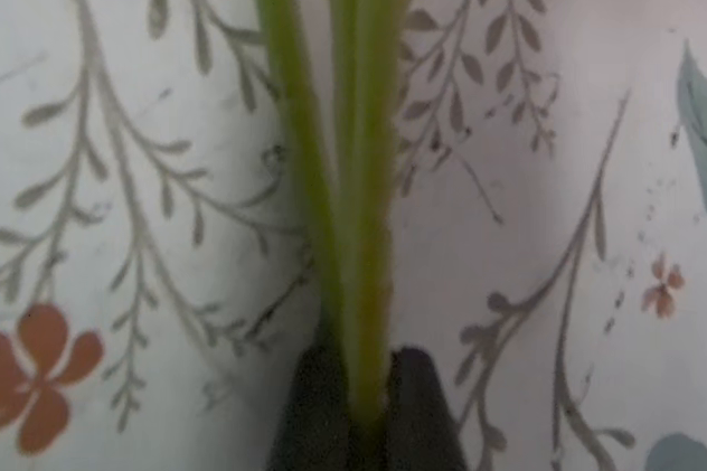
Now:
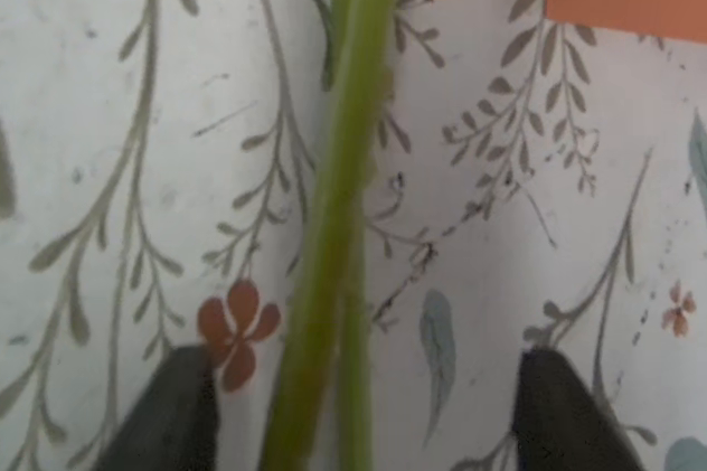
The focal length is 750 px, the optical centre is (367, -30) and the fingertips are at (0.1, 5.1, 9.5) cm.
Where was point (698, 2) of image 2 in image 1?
out of view
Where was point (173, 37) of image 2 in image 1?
out of view
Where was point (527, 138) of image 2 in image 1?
[460, 88]
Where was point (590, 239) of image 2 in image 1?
[548, 211]
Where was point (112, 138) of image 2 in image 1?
out of view
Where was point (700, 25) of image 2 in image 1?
out of view
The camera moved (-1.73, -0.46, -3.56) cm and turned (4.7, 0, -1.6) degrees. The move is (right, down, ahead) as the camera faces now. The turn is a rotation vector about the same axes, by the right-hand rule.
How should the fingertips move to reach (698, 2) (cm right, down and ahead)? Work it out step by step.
In image 1: out of view, so can't triangulate
Estimated depth ~ 11.1 cm
Right of the camera = (x - centre x) * depth / focal length = (698 - 367) * 11.1 / 750 = 4.9 cm
Down from the camera = (y - centre y) * depth / focal length = (2 - (-30)) * 11.1 / 750 = 0.5 cm
From the fingertips = (right, down, depth) - fingertips = (4.9, 0.5, 11.1) - (0.1, 5.1, 9.5) = (4.8, -4.6, 1.6) cm
Between the fingers? no
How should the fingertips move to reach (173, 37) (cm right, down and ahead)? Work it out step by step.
In image 1: out of view, so can't triangulate
Estimated depth ~ 10.6 cm
Right of the camera = (x - centre x) * depth / focal length = (173 - 367) * 10.6 / 750 = -2.7 cm
Down from the camera = (y - centre y) * depth / focal length = (37 - (-30)) * 10.6 / 750 = 0.9 cm
From the fingertips = (right, down, depth) - fingertips = (-2.7, 0.9, 10.6) - (0.1, 5.1, 9.5) = (-2.8, -4.2, 1.1) cm
Between the fingers? no
